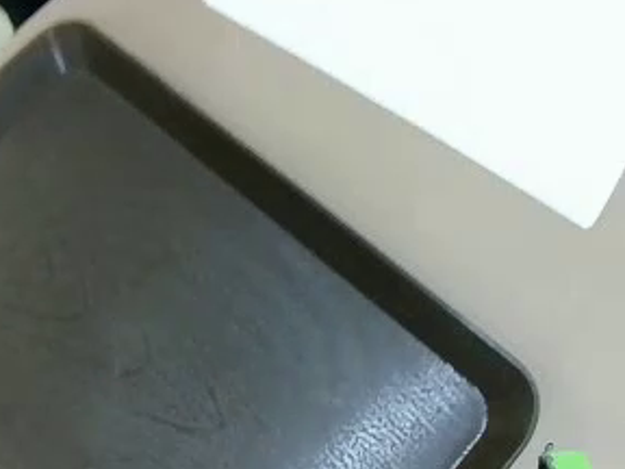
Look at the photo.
I need to know if the point at (454, 133) is closer than 30 centimeters to the camera.
[1] Yes
[2] No
Answer:
[2]
Guess how far the point at (85, 328) is from the lens.
[1] 43.9 centimeters
[2] 10.5 centimeters
[3] 5.1 centimeters
[4] 21.4 centimeters
Answer:
[1]
Depth of the point at (411, 324) from the viewer?
[1] 76.4 centimeters
[2] 43.2 centimeters
Answer:
[2]
What distance is the point at (328, 400) from the camera at?
[1] 22.8 centimeters
[2] 42.2 centimeters
[3] 12.3 centimeters
[4] 6.6 centimeters
Answer:
[2]
Please report the distance between the lens and the point at (70, 413).
[1] 19.6 centimeters
[2] 42.1 centimeters
[3] 28.7 centimeters
Answer:
[2]
Distance from the point at (70, 413) to the point at (411, 324)?
[1] 12.5 centimeters
[2] 19.8 centimeters
Answer:
[2]
